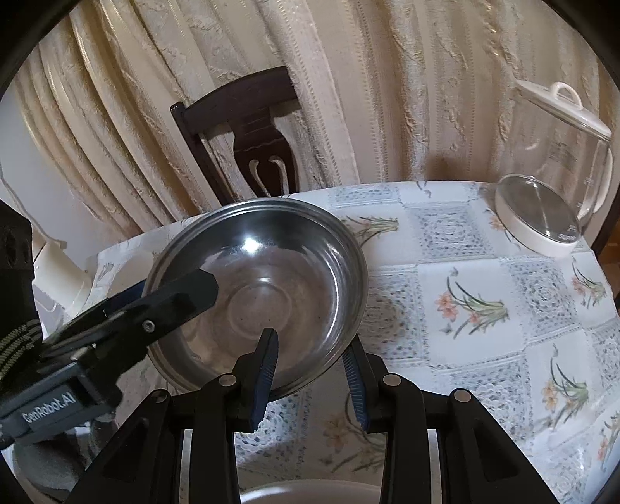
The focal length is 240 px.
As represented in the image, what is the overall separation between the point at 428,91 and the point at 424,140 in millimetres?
121

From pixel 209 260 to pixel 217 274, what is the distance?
14 mm

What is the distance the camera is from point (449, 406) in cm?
6.1

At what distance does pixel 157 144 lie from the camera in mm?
546

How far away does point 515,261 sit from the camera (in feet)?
0.651

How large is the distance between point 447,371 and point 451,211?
205mm

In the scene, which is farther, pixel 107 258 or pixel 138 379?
pixel 107 258

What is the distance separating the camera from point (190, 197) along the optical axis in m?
0.737

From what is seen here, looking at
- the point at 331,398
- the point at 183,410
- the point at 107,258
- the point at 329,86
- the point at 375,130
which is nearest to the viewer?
the point at 183,410

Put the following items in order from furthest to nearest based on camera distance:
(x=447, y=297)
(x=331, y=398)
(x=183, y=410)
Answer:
(x=447, y=297) → (x=331, y=398) → (x=183, y=410)

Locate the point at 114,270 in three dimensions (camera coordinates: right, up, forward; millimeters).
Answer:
(-459, 5, 414)

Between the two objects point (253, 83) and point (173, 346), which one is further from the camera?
point (253, 83)

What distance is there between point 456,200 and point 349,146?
253mm

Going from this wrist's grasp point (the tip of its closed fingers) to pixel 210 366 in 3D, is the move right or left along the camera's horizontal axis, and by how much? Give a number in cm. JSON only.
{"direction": "left", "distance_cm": 6.4}

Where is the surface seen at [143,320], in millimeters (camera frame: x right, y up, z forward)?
(-63, -18, 72)

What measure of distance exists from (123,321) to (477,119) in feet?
2.230

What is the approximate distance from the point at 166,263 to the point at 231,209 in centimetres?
6.5

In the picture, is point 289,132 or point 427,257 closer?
point 427,257

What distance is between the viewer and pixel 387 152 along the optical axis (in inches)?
17.55

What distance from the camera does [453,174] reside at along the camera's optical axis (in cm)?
55.4

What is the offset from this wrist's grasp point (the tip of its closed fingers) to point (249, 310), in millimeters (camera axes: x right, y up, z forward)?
(-47, 9, 39)

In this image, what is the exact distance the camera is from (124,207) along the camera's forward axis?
678 mm

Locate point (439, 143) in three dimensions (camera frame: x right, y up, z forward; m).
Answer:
(0.332, 0.337, 0.491)

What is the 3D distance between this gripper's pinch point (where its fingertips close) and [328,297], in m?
0.033

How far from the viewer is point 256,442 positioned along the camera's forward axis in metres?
0.166

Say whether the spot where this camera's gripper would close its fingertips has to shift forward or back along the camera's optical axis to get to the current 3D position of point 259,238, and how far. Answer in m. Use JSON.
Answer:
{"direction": "forward", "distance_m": 0.053}

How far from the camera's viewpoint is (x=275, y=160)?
1.879ft
